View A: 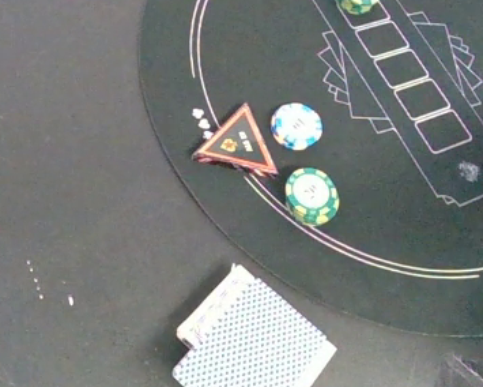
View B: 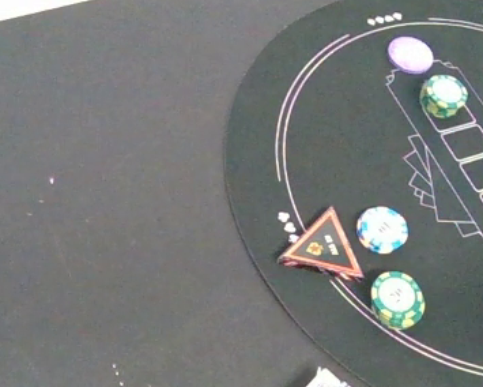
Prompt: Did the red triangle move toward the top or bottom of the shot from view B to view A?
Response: Top

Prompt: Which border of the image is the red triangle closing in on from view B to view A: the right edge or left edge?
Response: Left edge

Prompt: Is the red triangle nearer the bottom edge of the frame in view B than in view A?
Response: Yes

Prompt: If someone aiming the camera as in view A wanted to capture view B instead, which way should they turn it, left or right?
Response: Left

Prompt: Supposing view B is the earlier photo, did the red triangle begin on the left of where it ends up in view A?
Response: No

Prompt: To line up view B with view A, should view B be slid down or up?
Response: Up

